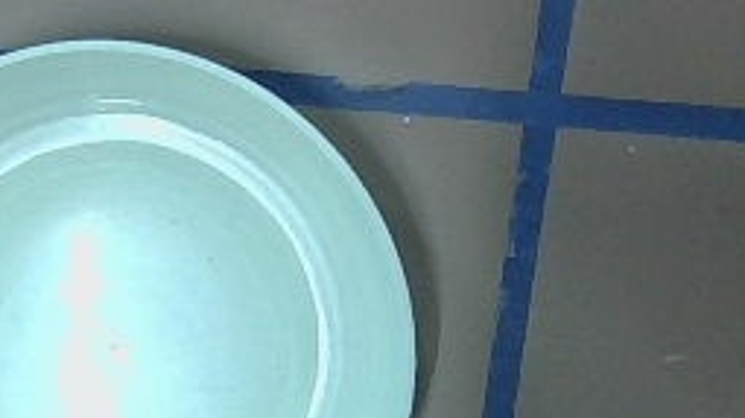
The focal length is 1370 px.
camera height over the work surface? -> 437 mm
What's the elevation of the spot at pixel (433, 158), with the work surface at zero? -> 0 mm
